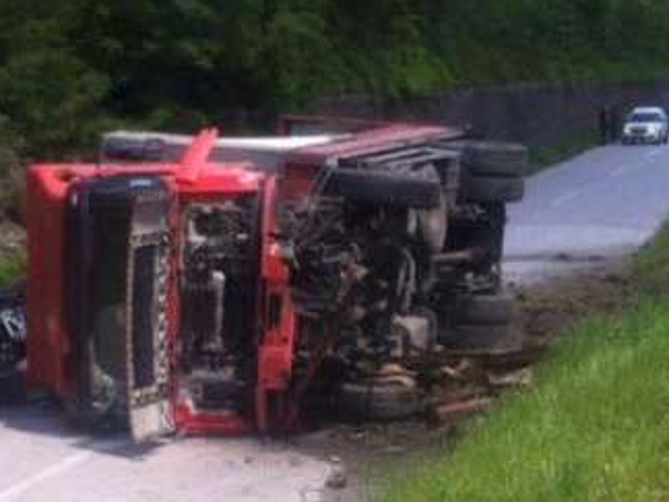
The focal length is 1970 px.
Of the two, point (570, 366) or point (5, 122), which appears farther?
point (5, 122)

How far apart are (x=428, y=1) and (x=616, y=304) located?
27843 mm

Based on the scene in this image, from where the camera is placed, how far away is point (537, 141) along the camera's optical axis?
5518cm

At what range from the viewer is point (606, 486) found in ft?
30.2

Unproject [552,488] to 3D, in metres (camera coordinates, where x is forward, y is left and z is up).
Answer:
(9.69, -1.07, -1.17)

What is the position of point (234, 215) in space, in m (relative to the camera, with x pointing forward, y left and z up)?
(15.64, 0.80, 0.28)

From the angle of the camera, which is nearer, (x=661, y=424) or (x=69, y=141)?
(x=661, y=424)

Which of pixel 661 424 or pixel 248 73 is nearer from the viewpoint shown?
pixel 661 424

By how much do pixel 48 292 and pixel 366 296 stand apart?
8.54ft

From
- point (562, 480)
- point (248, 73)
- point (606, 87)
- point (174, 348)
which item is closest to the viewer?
point (562, 480)

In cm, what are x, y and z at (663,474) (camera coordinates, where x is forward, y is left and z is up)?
(904, -150, -102)

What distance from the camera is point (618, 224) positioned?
34.5m

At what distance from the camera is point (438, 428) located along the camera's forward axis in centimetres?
1569

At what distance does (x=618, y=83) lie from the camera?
2678 inches

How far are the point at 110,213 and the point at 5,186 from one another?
6348 mm

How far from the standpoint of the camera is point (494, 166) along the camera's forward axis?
19.3 m

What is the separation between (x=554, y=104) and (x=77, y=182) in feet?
143

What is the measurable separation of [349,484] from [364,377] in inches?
81.0

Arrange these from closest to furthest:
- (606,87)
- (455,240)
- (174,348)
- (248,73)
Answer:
1. (174,348)
2. (455,240)
3. (248,73)
4. (606,87)

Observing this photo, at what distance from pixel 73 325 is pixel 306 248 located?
6.39ft

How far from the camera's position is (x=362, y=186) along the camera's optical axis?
15892mm

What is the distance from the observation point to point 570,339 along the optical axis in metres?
18.0

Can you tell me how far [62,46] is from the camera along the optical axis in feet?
78.8
